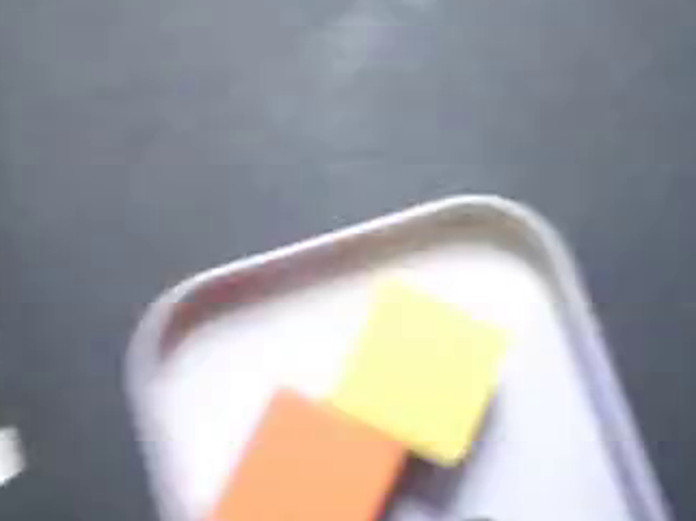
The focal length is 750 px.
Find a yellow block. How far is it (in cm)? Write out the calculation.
Location: (422, 370)
Edge pixels: (390, 436), (456, 306)
Size in pixels = √((456 - 390)² + (436 - 306)²) = 146 px
True size ≈ 2.6 cm
Depth = focal length × true size / size in pixels = 750 × 2.6 / 146 = 13.4 cm
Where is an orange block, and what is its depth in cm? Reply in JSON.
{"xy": [310, 485], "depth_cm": 12.9}
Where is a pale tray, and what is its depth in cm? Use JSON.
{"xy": [169, 334], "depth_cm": 14.6}
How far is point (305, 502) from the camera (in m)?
0.128
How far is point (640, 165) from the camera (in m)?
0.156
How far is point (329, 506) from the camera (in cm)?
12.8
